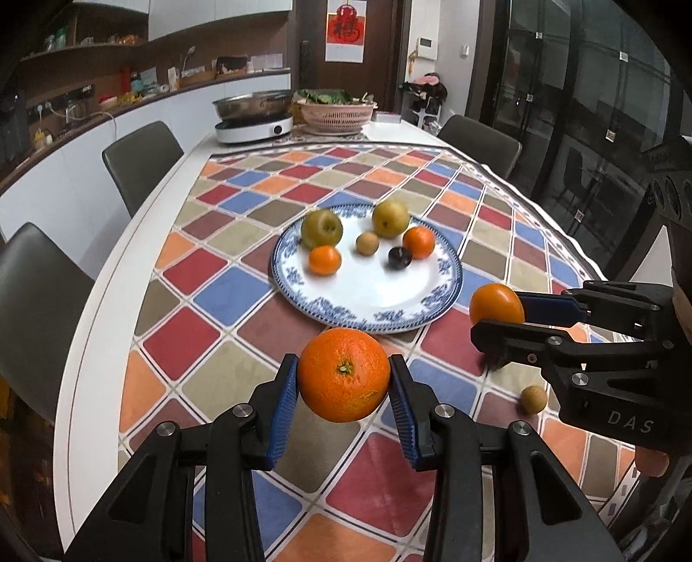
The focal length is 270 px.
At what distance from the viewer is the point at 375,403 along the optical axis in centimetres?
9.9

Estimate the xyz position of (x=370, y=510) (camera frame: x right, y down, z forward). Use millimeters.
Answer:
(19, 151, 139)

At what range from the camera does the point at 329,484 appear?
0.500 ft

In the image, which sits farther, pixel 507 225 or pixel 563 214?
pixel 563 214

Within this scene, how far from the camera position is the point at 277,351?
0.226 meters

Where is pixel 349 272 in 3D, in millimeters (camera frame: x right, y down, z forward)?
(7, -23, 293)

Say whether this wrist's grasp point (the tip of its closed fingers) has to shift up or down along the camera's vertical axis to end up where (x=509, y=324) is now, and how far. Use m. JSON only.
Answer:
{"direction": "up", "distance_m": 0.020}

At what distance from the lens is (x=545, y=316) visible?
0.123 m

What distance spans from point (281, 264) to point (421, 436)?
0.246 m

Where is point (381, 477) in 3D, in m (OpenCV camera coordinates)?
(0.028, 0.132, 0.157)

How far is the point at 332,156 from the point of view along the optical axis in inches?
22.28

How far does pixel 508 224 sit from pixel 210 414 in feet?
1.712

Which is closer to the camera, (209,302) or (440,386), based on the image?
(440,386)

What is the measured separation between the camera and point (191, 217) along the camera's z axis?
0.378 m

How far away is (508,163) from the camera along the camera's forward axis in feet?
2.016

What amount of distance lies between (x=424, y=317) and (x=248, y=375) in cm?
16.6

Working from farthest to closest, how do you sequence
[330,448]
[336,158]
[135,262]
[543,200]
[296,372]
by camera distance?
1. [543,200]
2. [336,158]
3. [135,262]
4. [330,448]
5. [296,372]

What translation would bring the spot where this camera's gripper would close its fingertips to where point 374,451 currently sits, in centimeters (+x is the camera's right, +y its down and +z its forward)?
(2.4, 8.1, 4.1)

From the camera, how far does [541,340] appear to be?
9.5 centimetres

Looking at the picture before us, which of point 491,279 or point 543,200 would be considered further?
point 543,200

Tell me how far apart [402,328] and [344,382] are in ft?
0.477

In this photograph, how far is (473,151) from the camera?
0.717 metres

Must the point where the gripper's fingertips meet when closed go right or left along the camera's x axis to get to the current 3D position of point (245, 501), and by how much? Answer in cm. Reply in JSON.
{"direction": "left", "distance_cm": 2.2}

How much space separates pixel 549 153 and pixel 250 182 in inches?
61.36

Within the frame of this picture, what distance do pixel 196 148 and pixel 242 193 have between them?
50.1 cm

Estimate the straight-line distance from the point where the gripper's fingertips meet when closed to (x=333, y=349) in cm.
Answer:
3.1

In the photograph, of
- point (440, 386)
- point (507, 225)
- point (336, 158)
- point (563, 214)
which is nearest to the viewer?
point (440, 386)
